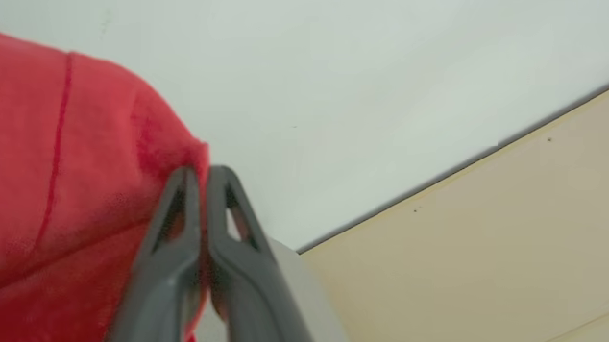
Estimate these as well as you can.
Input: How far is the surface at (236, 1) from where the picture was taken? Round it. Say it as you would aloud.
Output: Two feet
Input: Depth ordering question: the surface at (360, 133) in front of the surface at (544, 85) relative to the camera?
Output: Yes
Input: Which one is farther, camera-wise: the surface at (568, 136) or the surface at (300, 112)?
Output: The surface at (568, 136)
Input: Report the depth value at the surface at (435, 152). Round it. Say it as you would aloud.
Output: Five feet
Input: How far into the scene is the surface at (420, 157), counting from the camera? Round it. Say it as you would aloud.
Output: Five feet
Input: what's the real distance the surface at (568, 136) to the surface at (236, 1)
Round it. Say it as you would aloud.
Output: Four feet
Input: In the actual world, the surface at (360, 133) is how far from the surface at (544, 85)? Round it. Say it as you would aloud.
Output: Two feet
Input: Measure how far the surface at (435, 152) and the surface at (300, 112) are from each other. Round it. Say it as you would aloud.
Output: Two feet
